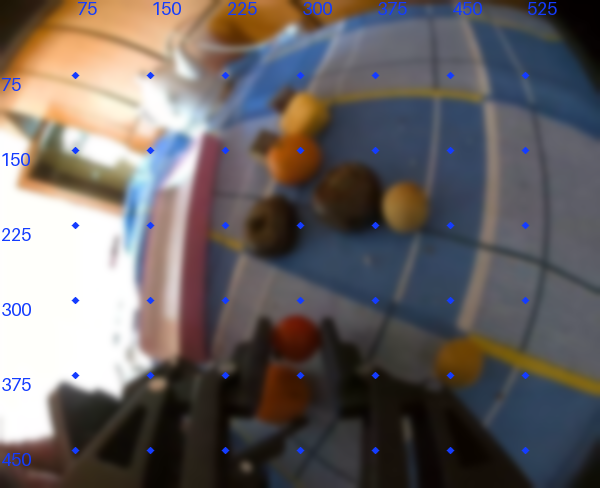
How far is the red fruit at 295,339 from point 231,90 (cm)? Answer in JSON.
{"value_cm": 46.3}
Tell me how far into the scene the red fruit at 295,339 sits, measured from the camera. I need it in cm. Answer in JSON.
{"value_cm": 10.3}
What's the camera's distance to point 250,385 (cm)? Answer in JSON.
{"value_cm": 6.6}
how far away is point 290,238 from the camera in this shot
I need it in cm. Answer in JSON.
{"value_cm": 17.2}
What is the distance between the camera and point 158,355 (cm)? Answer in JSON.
{"value_cm": 26.3}
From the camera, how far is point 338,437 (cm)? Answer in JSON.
{"value_cm": 11.1}
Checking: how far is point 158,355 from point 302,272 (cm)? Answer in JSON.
{"value_cm": 25.6}
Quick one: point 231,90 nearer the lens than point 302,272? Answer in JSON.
{"value": false}
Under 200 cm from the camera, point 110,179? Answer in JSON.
{"value": false}
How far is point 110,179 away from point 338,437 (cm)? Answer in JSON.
{"value_cm": 482.9}
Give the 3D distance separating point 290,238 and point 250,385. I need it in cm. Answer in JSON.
{"value_cm": 12.1}
